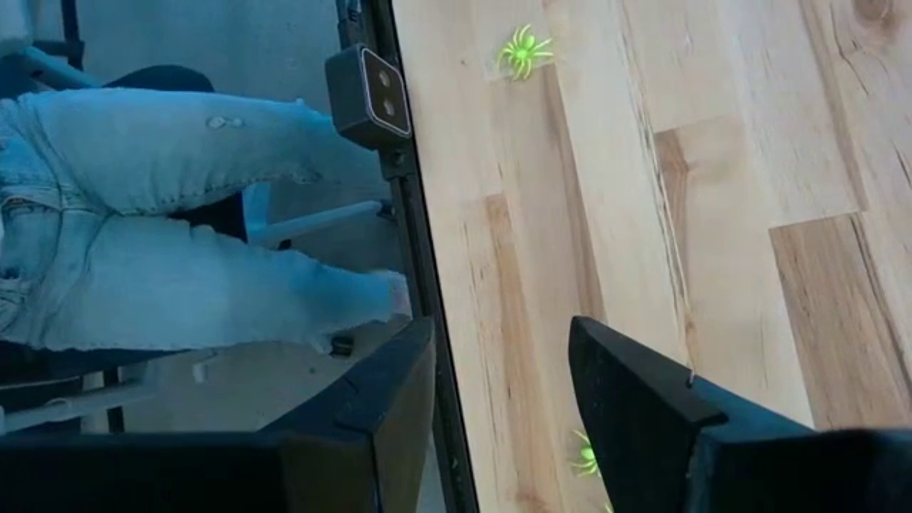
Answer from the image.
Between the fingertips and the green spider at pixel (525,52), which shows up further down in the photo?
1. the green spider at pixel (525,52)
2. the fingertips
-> 2. the fingertips
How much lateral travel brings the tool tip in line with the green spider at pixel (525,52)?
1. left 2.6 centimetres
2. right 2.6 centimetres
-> 2. right 2.6 centimetres
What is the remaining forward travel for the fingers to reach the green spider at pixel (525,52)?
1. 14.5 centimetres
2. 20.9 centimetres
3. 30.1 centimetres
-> 2. 20.9 centimetres
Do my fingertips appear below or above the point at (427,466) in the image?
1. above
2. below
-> 1. above
